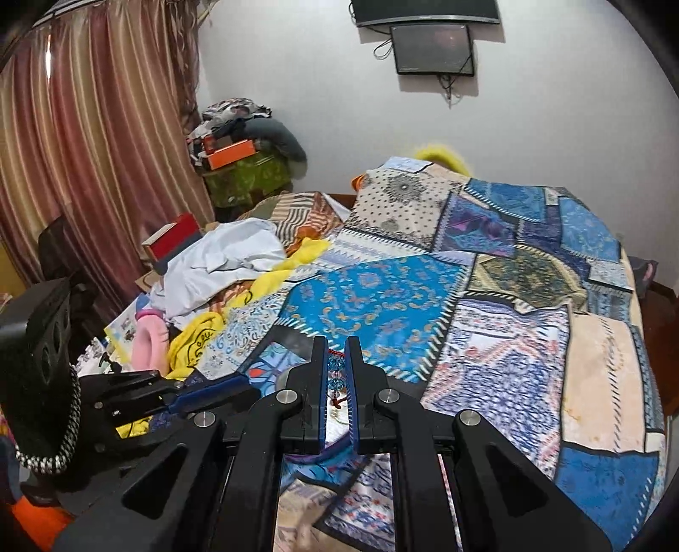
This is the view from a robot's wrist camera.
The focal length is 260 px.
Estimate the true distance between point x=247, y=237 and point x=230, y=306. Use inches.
14.8 in

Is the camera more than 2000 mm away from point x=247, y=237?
no

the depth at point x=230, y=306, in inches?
25.2 in

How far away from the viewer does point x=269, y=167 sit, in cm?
154.7 cm

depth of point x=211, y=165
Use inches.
51.0 in

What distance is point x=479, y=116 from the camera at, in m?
0.965 m

